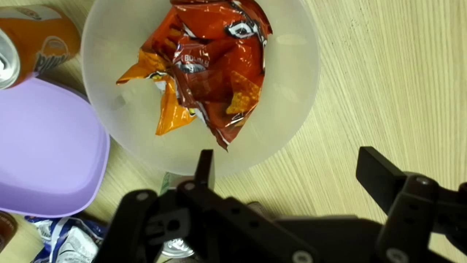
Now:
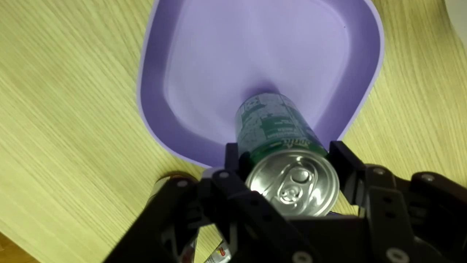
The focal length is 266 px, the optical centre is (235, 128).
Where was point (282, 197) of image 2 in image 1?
out of view
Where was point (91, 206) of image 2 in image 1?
out of view
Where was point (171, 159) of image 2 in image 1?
out of view
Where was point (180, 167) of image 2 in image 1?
out of view
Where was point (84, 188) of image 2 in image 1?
out of view
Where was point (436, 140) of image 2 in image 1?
hidden
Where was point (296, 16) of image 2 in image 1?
[52, 100]
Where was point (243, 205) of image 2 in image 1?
on the gripper
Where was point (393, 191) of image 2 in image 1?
on the gripper
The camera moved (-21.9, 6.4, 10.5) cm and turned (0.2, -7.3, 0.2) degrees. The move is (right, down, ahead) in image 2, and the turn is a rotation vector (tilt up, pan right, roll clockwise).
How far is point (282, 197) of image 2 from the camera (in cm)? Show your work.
Same point in image 1: out of view, so can't triangulate
Depth by eye ≈ 14.9 cm
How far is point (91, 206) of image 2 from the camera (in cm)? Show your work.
Same point in image 1: out of view, so can't triangulate
Depth by eye ≈ 31.2 cm
